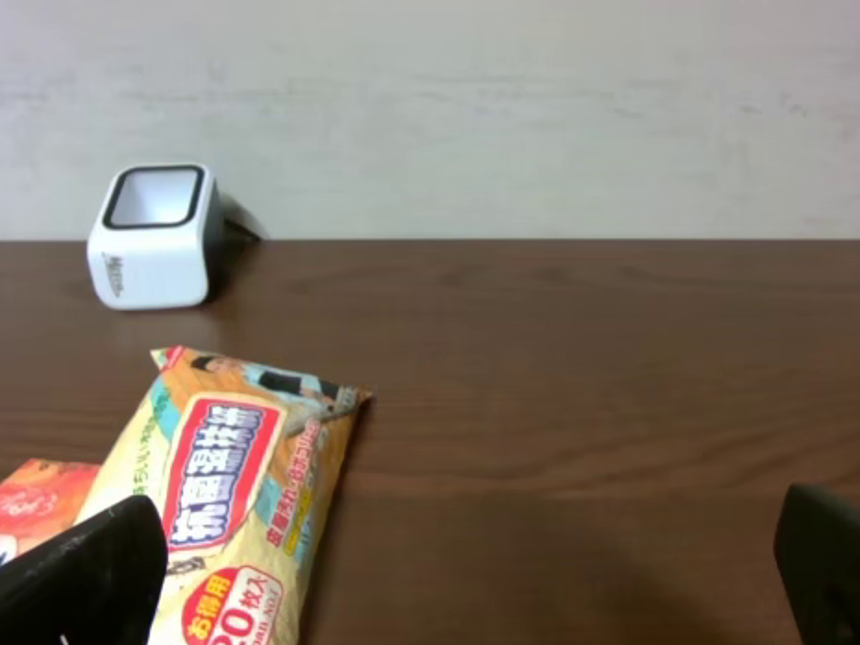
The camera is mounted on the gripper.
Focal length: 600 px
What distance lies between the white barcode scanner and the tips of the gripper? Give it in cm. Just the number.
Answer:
44.6
